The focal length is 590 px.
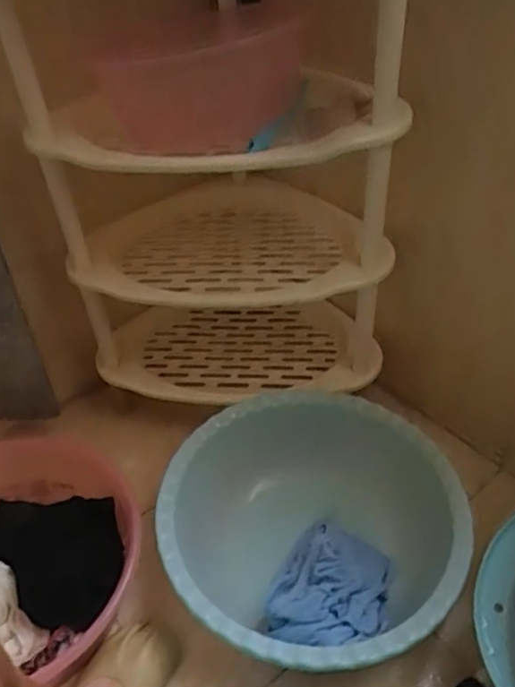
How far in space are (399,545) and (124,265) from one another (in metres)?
0.565

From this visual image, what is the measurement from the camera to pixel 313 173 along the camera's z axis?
95.9cm

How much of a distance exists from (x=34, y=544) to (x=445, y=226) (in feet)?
2.272

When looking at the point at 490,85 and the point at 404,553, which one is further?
the point at 404,553

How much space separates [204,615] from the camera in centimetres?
63.7

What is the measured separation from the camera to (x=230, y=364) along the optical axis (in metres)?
1.008

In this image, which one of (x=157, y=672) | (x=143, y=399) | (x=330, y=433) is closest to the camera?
(x=157, y=672)

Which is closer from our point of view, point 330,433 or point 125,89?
point 125,89

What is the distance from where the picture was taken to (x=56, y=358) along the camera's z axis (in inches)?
39.87

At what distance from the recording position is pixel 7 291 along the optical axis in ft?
2.564

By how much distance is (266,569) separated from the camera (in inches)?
30.74

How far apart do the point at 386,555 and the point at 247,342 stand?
16.61 inches

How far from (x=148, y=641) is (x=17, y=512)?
0.239 meters

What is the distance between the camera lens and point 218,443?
0.845 metres

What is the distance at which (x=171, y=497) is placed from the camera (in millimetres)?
756

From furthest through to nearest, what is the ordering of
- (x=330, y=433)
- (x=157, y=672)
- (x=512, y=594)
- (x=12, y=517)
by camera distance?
(x=330, y=433), (x=12, y=517), (x=157, y=672), (x=512, y=594)

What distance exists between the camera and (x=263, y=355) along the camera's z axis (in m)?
1.016

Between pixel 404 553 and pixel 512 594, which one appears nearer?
pixel 512 594

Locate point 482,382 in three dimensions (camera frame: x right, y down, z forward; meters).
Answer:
(0.336, 0.059, 0.900)

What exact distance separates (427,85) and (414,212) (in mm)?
201

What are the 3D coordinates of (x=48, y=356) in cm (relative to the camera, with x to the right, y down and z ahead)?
(-36.5, 2.4, 100.9)

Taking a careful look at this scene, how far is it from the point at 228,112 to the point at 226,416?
0.435m

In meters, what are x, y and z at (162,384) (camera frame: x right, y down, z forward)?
(-0.155, 0.067, 0.949)
